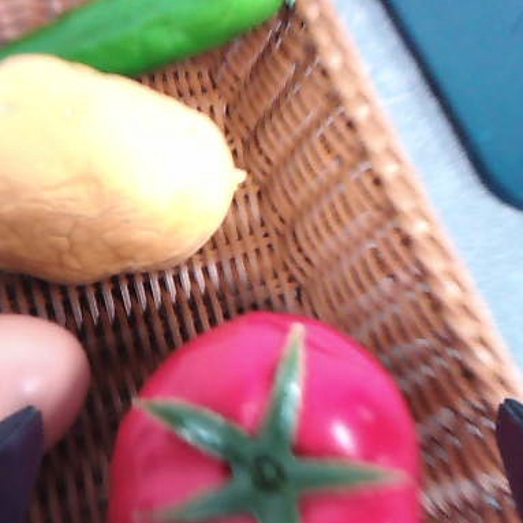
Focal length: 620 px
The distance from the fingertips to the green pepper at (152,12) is 0.149 m.
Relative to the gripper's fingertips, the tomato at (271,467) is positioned 0.001 m to the left, 0.015 m down and 0.005 m forward.
